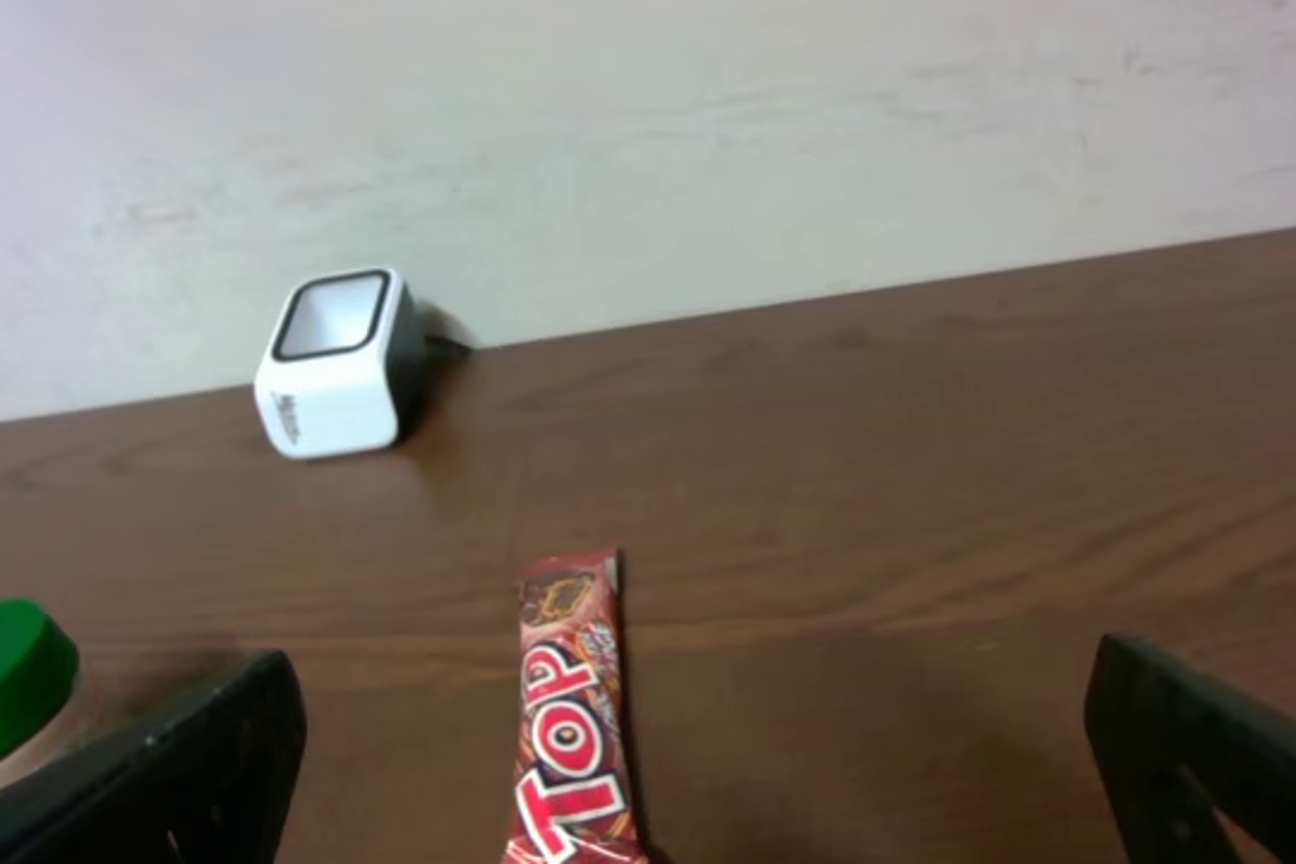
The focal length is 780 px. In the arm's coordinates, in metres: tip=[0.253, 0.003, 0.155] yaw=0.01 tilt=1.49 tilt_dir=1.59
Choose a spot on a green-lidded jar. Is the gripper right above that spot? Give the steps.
Green-lidded jar: pixel (10, 706)
Going straight down, the gripper lands: below the image
Error right in the image ≈ -0.231 m
Error up in the image ≈ 0.103 m
Image right, in the arm's axes = (cos(yaw), sin(yaw)) = (cos(0.01), sin(0.01)) = (1.000, 0.010)
Image up, in the arm's axes = (-sin(yaw), cos(yaw)) = (-0.010, 1.000)
Move = error right * image right + error up * image up = -0.231 * (1.000, 0.010) + 0.103 * (-0.010, 1.000) = (-0.232, 0.101) m
Goal = tip + move = (0.253, 0.003) + (-0.232, 0.101) = (0.021, 0.104) m
Length of the move = sqrt((-0.232)^2 + 0.101^2) = 0.253 m
Lined up (within 0.02 m)? 0.253 >= 0.02, so no
